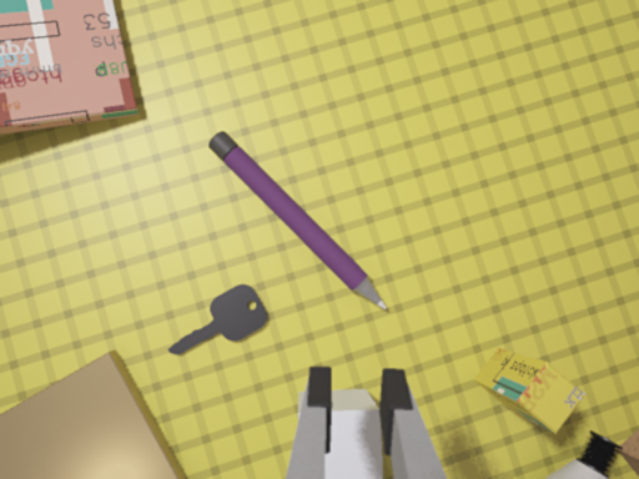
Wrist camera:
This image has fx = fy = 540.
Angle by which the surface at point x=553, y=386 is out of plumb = 90 degrees
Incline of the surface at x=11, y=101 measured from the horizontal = 13 degrees
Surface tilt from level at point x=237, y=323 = 0 degrees
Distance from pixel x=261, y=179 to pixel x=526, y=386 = 13.4 centimetres
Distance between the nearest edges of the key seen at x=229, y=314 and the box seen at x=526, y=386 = 9.6 centimetres
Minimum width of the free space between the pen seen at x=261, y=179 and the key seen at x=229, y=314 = 3.0 centimetres
